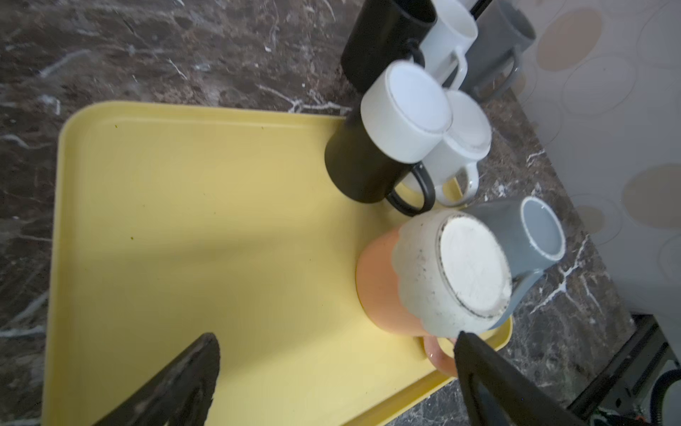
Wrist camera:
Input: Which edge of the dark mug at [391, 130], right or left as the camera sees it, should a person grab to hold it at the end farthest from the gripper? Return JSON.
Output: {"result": "right"}
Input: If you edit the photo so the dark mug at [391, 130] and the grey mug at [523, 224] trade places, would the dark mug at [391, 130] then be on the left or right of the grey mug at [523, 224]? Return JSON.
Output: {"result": "right"}
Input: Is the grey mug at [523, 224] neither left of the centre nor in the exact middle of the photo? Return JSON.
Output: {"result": "yes"}
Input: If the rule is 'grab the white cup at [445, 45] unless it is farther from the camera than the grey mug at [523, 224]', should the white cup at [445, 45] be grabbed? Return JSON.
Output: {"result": "no"}
